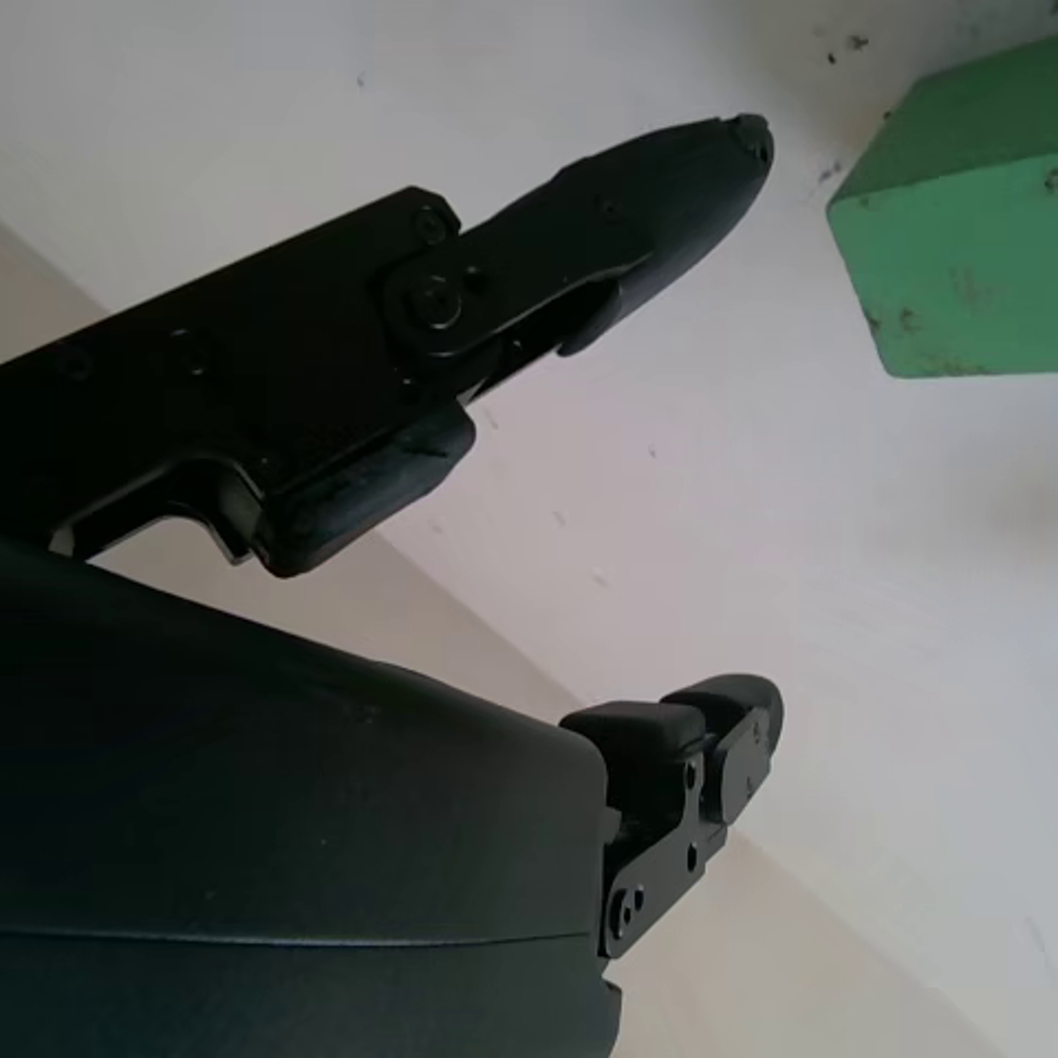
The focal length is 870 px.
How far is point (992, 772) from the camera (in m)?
0.391
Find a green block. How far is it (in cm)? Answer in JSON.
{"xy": [1001, 199], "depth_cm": 15.3}
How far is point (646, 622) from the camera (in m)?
0.476
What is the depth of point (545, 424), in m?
0.394
